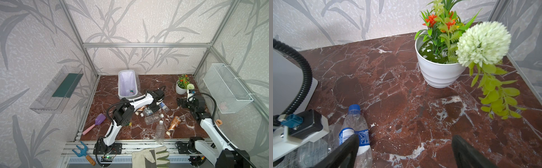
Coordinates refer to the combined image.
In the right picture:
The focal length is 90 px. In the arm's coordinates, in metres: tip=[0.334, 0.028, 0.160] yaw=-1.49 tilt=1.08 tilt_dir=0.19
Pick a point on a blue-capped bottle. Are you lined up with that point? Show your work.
Blue-capped bottle: pixel (354, 126)
Going straight down, the gripper lands at: (415, 147)
Gap right in the image ≈ -0.142 m
Gap up in the image ≈ 0.042 m
Image right, in the arm's axes = (cos(yaw), sin(yaw)) = (cos(-1.49), sin(-1.49)) = (0.081, -0.997)
Image up, in the arm's axes = (-sin(yaw), cos(yaw)) = (0.997, 0.081)
Move = gap right × image right + gap up × image up = -0.142 × (0.081, -0.997) + 0.042 × (0.997, 0.081) = (0.030, 0.145) m
New position = tip + move = (0.334, 0.028) + (0.030, 0.145) = (0.364, 0.173) m
Length of the move = √(0.030² + 0.145²) = 0.148 m
Lined up (within 0.02 m)? 0.148 ≥ 0.02, so no
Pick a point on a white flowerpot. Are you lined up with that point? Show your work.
White flowerpot: pixel (437, 74)
Going straight down, the gripper lands at: (415, 147)
Gap right in the image ≈ 0.064 m
Gap up in the image ≈ 0.122 m
Image right, in the arm's axes = (cos(yaw), sin(yaw)) = (cos(-1.49), sin(-1.49)) = (0.081, -0.997)
Image up, in the arm's axes = (-sin(yaw), cos(yaw)) = (0.997, 0.081)
Move = gap right × image right + gap up × image up = 0.064 × (0.081, -0.997) + 0.122 × (0.997, 0.081) = (0.127, -0.054) m
New position = tip + move = (0.334, 0.028) + (0.127, -0.054) = (0.461, -0.026) m
Length of the move = √(0.127² + (-0.054)²) = 0.138 m
Lined up (within 0.02 m)? 0.138 ≥ 0.02, so no
